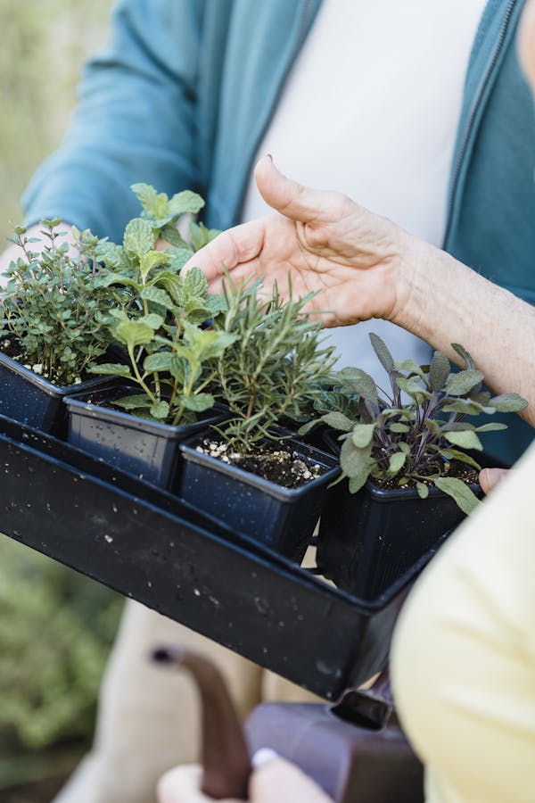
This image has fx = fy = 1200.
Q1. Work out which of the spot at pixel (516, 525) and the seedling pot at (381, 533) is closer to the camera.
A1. the spot at pixel (516, 525)

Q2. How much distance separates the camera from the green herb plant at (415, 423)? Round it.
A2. about 67 centimetres

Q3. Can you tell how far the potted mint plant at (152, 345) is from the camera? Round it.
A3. about 67 centimetres

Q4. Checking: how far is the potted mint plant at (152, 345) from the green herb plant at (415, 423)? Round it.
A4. about 15 centimetres

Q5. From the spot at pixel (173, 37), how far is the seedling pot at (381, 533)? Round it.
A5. about 51 centimetres

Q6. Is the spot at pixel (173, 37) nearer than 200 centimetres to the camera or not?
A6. yes

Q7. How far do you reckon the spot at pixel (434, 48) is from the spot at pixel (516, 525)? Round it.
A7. about 46 centimetres

